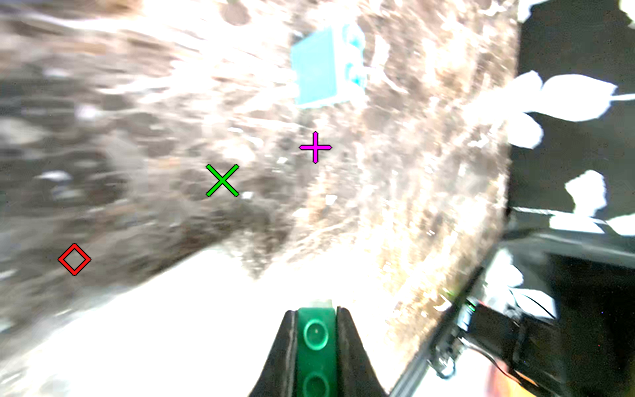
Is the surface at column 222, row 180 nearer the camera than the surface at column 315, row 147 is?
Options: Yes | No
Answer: Yes
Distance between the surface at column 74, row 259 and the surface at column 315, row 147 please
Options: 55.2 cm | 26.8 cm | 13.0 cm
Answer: 13.0 cm
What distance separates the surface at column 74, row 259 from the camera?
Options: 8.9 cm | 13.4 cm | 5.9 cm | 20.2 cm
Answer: 8.9 cm
